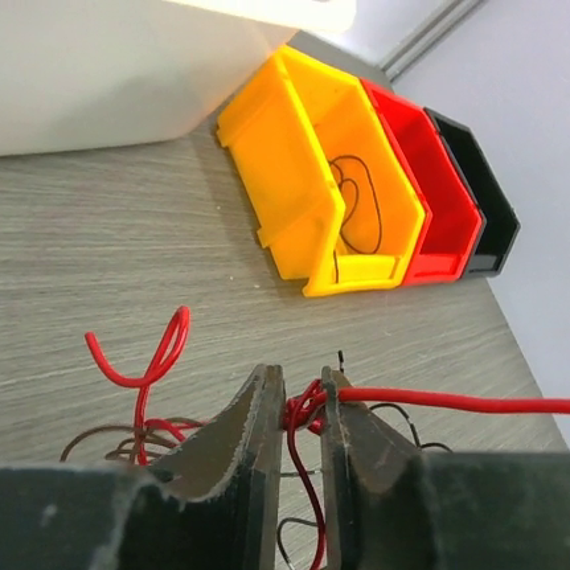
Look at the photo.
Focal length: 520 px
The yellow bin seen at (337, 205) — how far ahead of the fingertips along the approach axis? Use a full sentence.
Moving straight along its axis, the tool tip reaches the level of the yellow bin after 186 mm.
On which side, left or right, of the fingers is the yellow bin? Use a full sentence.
With the gripper as reference, the yellow bin sits to the right.
